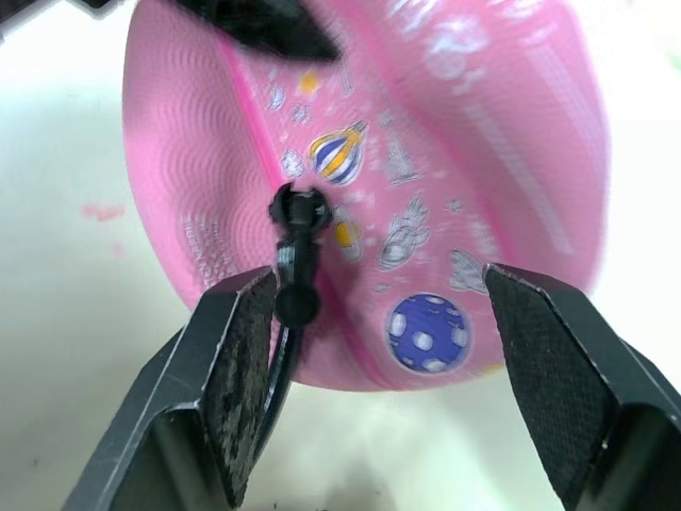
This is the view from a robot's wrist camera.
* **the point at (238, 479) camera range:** 0.072 meters
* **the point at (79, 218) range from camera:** 0.222 meters
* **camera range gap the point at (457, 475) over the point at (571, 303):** 0.120 meters
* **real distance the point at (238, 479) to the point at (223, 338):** 0.026 meters
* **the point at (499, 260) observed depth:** 0.114 meters
